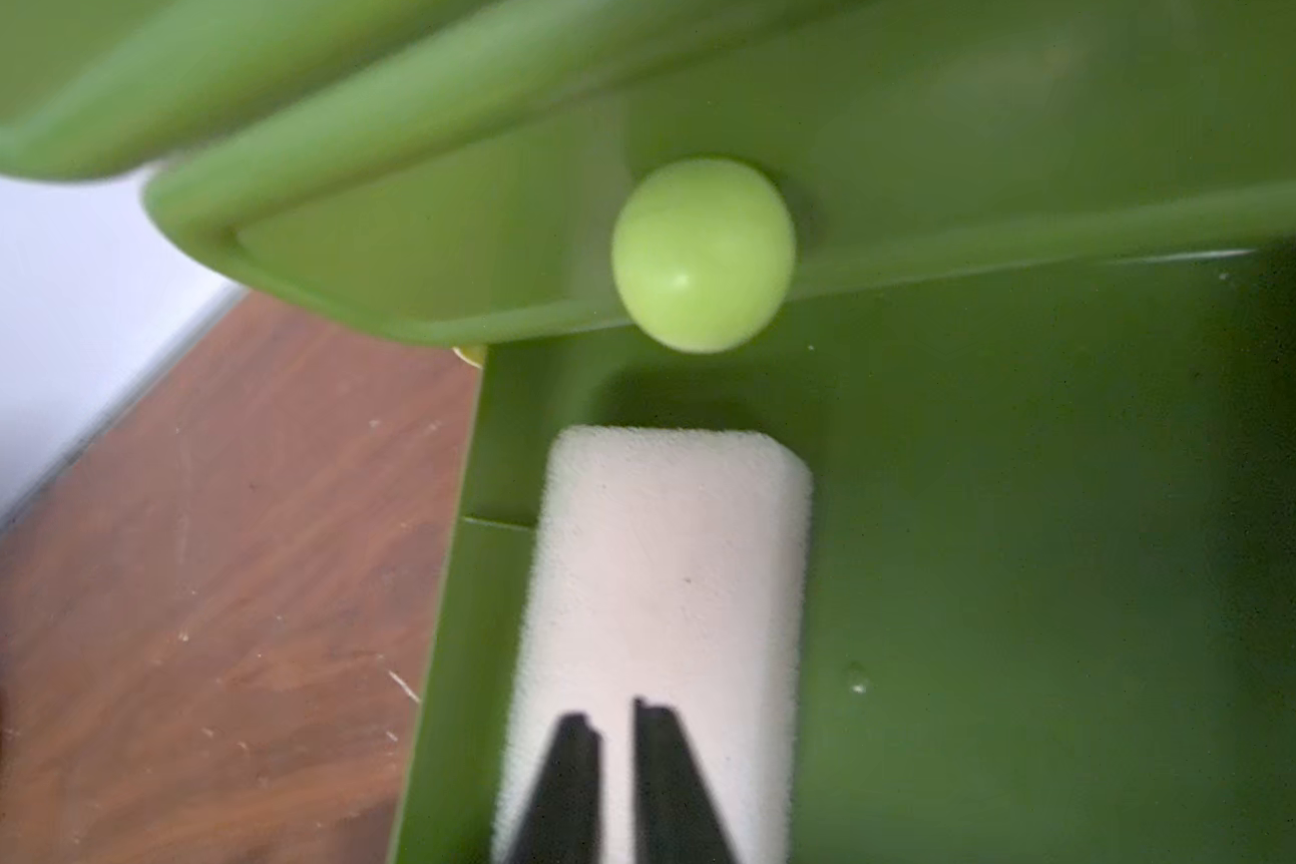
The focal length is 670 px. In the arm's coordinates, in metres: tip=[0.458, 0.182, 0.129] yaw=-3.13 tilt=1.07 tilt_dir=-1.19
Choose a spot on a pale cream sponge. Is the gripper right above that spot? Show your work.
Pale cream sponge: pixel (672, 541)
Going straight down, the gripper lands at: (780, 752)
Error right in the image ≈ -0.020 m
Error up in the image ≈ 0.046 m
Image right, in the arm's axes = (cos(yaw), sin(yaw)) = (cos(-3.13), sin(-3.13)) = (-1.000, -0.012)
Image up, in the arm's axes = (-sin(yaw), cos(yaw)) = (0.012, -1.000)
Move = error right * image right + error up * image up = -0.020 * (-1.000, -0.012) + 0.046 * (0.012, -1.000) = (0.021, -0.046) m
Target = tip + move = (0.458, 0.182) + (0.021, -0.046) = (0.479, 0.136) m
Length of the move = sqrt(0.021^2 + (-0.046)^2) = 0.051 m
Lined up (within 0.02 m)? 0.051 >= 0.02, so no
